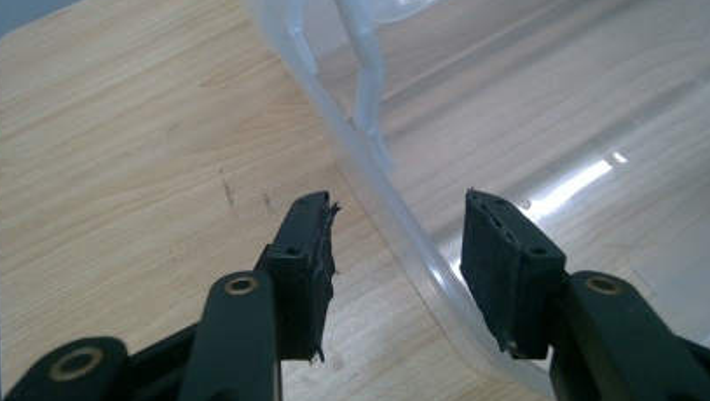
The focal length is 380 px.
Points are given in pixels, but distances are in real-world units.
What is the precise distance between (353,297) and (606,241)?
0.428ft

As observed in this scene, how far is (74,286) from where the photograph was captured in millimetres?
224

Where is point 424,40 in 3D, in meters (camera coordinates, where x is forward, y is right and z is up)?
(0.268, 0.050, 0.114)

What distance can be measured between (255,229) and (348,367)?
0.093 metres

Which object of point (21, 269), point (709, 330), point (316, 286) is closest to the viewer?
point (316, 286)

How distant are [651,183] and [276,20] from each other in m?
0.204

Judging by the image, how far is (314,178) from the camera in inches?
9.12

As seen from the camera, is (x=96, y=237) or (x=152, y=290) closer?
(x=152, y=290)

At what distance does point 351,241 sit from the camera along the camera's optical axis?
209mm

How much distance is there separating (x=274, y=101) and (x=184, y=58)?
0.098m

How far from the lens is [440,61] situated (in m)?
0.257

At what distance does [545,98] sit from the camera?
0.758ft

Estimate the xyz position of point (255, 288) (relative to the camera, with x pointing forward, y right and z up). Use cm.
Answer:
(7.1, -1.9, -1.6)

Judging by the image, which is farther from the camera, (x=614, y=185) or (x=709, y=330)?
(x=614, y=185)

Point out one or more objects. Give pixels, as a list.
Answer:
- clear wall [377,192]

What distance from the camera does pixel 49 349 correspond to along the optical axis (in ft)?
0.686

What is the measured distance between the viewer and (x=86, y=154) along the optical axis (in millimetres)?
270

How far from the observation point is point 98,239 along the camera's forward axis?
236 millimetres
